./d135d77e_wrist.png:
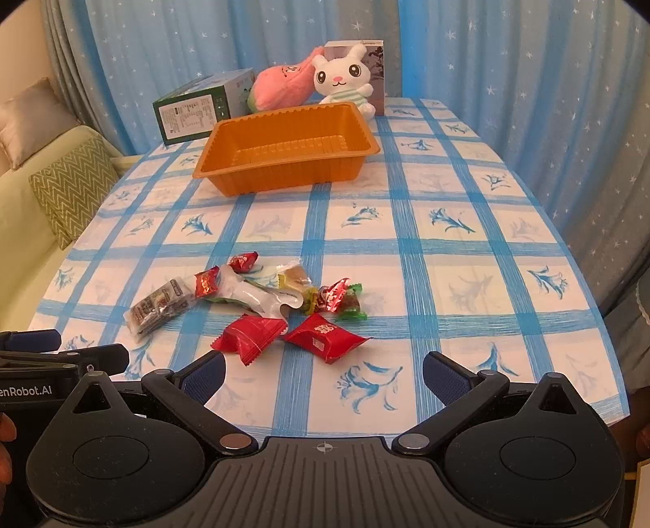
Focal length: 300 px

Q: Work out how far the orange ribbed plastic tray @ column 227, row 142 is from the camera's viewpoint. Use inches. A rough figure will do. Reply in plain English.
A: The depth is 21 in.
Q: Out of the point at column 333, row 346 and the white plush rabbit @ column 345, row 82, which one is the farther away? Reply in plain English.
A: I think the white plush rabbit @ column 345, row 82.
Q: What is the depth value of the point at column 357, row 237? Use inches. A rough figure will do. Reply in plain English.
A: 14 in or so.
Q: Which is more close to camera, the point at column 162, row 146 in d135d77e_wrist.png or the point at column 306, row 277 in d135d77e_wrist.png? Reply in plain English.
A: That's the point at column 306, row 277 in d135d77e_wrist.png.
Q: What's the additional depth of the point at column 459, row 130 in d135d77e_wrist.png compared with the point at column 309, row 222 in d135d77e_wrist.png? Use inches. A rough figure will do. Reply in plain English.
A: I'd say 7 in.
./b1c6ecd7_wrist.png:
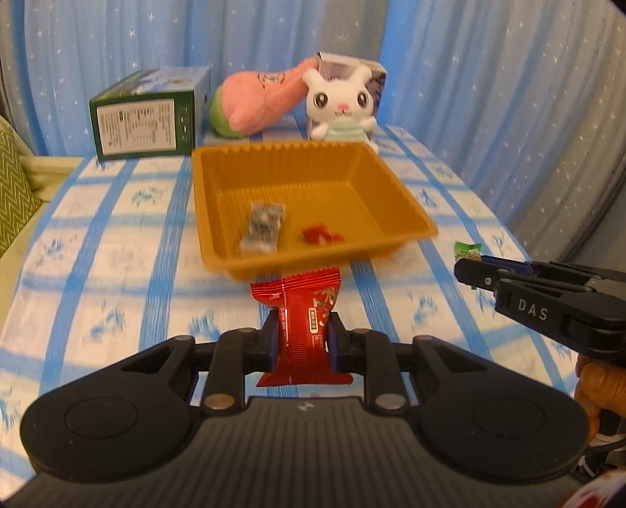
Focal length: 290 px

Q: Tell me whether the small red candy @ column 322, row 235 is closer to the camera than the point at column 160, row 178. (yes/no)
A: Yes
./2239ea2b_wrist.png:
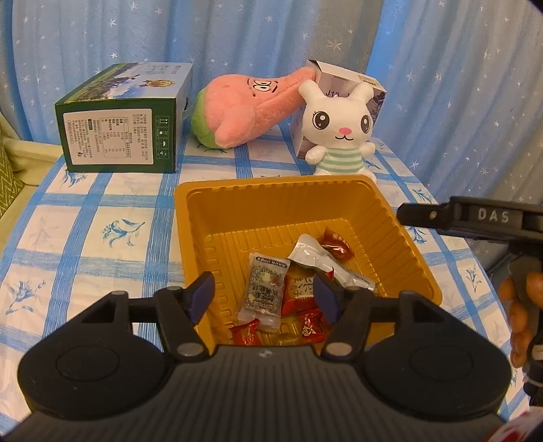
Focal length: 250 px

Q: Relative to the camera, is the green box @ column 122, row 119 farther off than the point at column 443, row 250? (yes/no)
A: No
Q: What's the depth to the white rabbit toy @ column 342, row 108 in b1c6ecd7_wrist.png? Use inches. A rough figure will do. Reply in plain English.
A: Looks like 18 in.
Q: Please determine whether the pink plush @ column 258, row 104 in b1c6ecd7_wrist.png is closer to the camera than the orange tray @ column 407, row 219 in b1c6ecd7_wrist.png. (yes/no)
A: No
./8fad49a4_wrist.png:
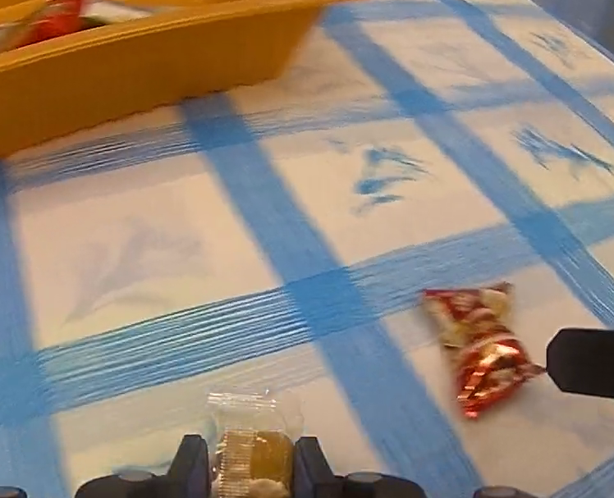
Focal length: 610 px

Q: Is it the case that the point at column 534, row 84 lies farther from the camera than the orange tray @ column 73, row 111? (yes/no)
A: Yes
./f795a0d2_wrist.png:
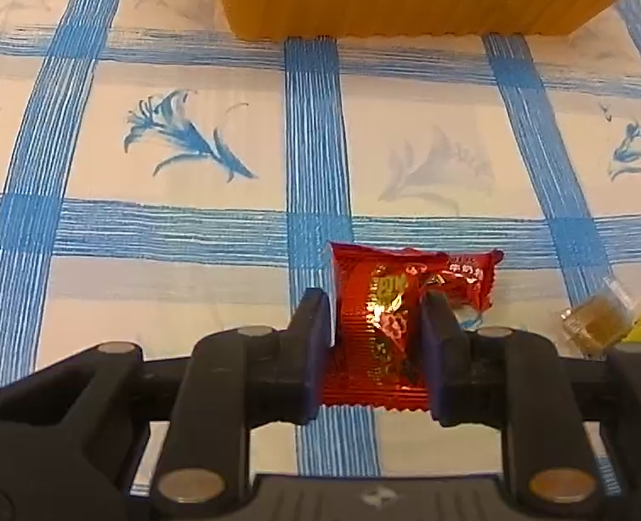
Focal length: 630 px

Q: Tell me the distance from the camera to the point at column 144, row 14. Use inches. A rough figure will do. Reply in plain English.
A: I'd estimate 12 in.
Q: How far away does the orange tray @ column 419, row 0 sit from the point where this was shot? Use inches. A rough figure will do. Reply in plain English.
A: Maybe 12 in.
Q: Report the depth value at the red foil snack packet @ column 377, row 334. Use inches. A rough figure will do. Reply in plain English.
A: Roughly 6 in from the viewpoint.
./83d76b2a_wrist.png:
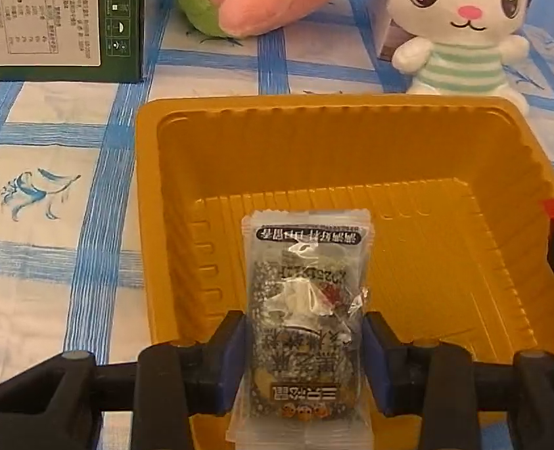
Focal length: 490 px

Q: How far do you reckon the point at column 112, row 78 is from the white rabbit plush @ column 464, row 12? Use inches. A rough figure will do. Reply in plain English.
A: Estimated: 12 in.
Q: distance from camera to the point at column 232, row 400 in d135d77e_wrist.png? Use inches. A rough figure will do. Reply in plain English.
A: About 10 in.
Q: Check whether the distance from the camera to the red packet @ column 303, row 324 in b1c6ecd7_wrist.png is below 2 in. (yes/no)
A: No
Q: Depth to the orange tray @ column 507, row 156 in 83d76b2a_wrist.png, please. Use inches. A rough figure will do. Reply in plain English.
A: That's 13 in.
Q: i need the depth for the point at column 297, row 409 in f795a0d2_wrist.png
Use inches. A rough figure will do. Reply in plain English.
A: It's roughly 4 in from the lens.
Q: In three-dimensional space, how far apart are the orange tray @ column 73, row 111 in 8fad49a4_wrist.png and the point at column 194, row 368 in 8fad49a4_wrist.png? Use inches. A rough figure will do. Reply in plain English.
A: ~5 in
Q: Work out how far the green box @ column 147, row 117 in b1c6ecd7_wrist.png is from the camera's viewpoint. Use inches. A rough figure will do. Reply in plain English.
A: It's roughly 16 in from the lens.
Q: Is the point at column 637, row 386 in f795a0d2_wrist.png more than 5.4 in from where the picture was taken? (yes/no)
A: No
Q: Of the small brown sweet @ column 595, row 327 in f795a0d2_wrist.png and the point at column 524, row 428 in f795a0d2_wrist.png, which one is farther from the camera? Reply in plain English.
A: The small brown sweet @ column 595, row 327 in f795a0d2_wrist.png sits farther back.
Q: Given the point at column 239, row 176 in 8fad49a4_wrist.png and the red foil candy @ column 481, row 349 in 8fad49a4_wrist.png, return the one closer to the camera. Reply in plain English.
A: the red foil candy @ column 481, row 349 in 8fad49a4_wrist.png
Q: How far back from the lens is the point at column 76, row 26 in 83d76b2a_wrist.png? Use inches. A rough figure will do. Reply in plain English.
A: Estimated at 13 in.
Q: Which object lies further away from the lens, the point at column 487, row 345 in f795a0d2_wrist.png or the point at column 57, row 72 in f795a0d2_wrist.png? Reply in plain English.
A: The point at column 57, row 72 in f795a0d2_wrist.png is farther.
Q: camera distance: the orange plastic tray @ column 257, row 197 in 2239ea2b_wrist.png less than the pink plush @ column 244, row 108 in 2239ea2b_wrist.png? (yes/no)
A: Yes
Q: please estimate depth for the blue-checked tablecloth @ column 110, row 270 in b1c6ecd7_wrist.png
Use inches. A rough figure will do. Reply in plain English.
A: Estimated at 11 in.
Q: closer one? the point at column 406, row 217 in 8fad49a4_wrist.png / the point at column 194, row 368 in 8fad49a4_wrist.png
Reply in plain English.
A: The point at column 194, row 368 in 8fad49a4_wrist.png is nearer.
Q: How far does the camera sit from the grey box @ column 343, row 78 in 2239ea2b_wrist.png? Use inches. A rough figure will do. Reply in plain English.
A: I'd say 15 in.
